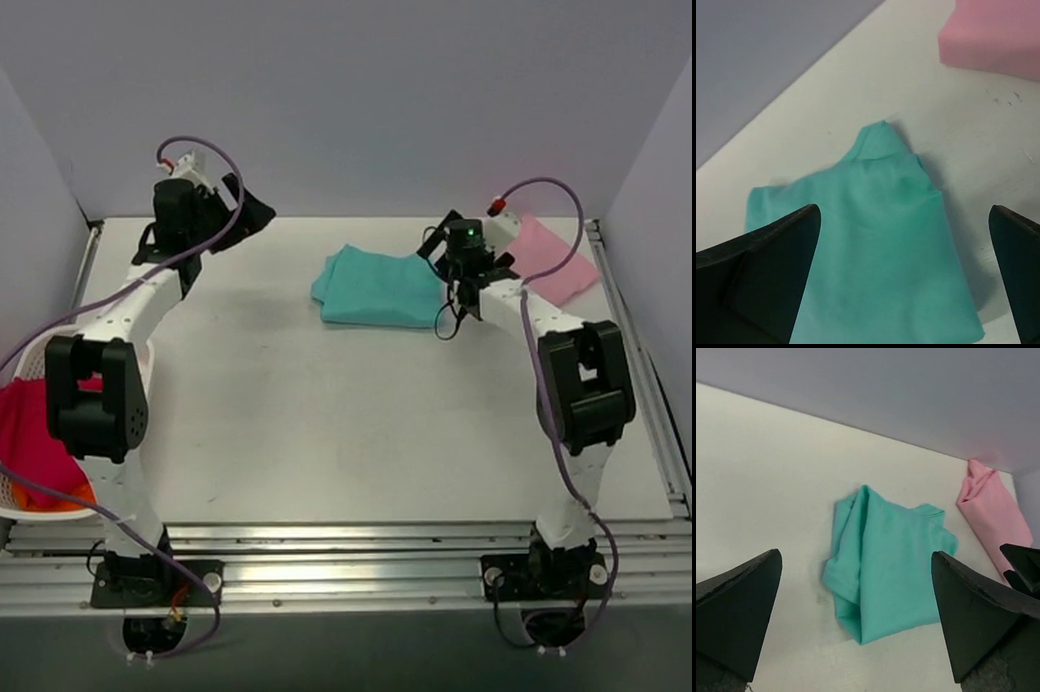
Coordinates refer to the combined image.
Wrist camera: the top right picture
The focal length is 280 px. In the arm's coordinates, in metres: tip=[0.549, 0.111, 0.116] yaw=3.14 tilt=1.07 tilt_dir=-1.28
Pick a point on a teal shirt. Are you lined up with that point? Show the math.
Teal shirt: at (870, 251)
Going straight down, the gripper lands at: (957, 206)
Error right in the image ≈ -0.067 m
Error up in the image ≈ -0.038 m
Image right, in the arm's axes = (cos(yaw), sin(yaw)) = (cos(3.14), sin(3.14)) = (-1.000, 0.002)
Image up, in the arm's axes = (-sin(yaw), cos(yaw)) = (-0.002, -1.000)
Move = error right × image right + error up × image up = -0.067 × (-1.000, 0.002) + (-0.038) × (-0.002, -1.000) = (0.067, 0.038) m
New position = tip + move = (0.549, 0.111) + (0.067, 0.038) = (0.616, 0.149) m
Distance to move = √(0.067² + 0.038²) = 0.077 m
Lined up (within 0.02 m)? 0.077 ≥ 0.02, so no
